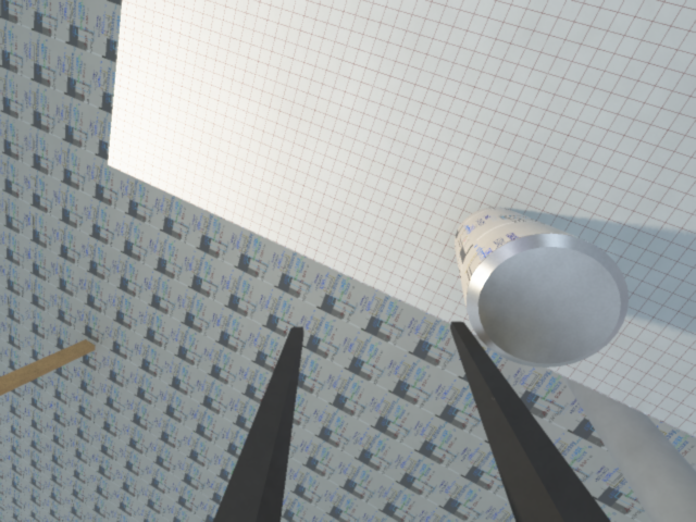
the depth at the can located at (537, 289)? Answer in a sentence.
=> From the lens, the can located at (537, 289) is about 11.1 centimeters away.
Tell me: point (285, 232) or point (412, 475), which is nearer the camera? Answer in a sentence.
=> Of point (412, 475) and point (285, 232), the one nearer the lens is point (285, 232).
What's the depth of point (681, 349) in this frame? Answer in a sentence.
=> The depth of point (681, 349) is 21.8 centimeters.
